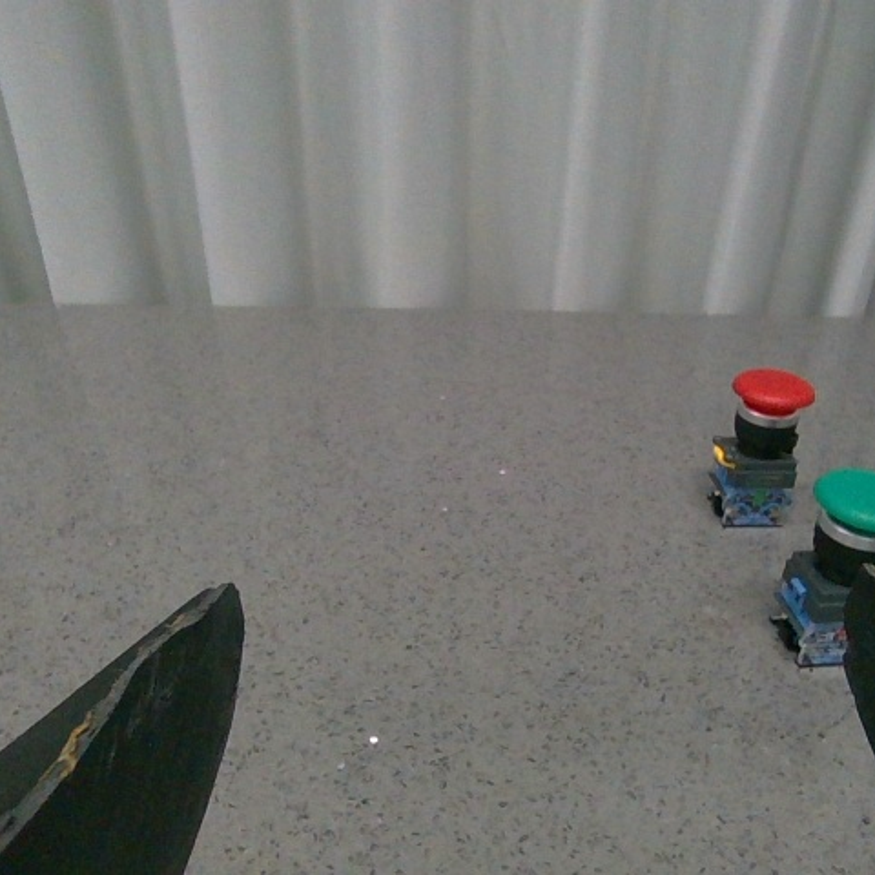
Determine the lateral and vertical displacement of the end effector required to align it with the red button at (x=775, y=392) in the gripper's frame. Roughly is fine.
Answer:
6 inches right / 3 inches down
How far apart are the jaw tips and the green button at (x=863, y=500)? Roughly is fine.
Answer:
9 inches
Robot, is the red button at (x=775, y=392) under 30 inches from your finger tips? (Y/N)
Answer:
Y
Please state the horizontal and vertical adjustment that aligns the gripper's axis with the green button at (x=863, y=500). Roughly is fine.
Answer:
6 inches right / 3 inches down
